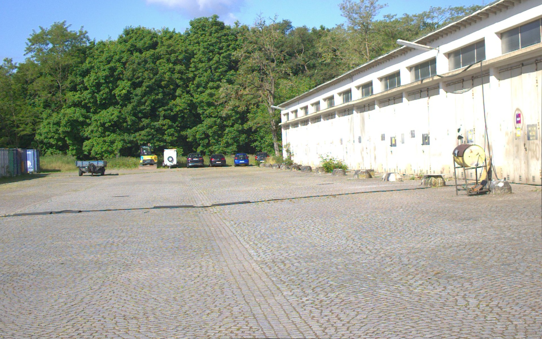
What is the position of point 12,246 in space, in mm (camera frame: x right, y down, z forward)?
(-4503, 1402, 16982)

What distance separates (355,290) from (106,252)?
19.8 feet

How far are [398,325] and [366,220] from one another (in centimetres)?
1196

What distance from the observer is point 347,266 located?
12.6 meters

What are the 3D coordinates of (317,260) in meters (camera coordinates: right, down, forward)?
(0.67, 1.30, 13.45)

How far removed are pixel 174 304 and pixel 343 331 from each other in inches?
93.6

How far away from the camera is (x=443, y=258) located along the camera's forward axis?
12.7m

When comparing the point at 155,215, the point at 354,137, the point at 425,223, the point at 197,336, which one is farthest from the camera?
the point at 354,137

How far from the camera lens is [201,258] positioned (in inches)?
558

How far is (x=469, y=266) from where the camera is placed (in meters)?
11.7

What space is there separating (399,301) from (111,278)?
4116mm

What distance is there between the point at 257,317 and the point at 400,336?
1.74m

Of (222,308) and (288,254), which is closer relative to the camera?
(222,308)

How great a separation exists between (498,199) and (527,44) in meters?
7.51

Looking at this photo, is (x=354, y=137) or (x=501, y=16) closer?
(x=501, y=16)

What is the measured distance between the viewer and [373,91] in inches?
2088

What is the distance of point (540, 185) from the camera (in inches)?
1128

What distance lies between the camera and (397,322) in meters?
8.37

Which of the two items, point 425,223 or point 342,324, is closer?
point 342,324

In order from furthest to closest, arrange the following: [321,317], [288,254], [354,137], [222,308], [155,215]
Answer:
[354,137] > [155,215] > [288,254] > [222,308] > [321,317]

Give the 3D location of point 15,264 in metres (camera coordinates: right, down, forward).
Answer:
(-3.62, 1.39, 13.83)

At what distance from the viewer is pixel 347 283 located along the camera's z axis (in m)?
10.9

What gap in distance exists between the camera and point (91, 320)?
885 cm
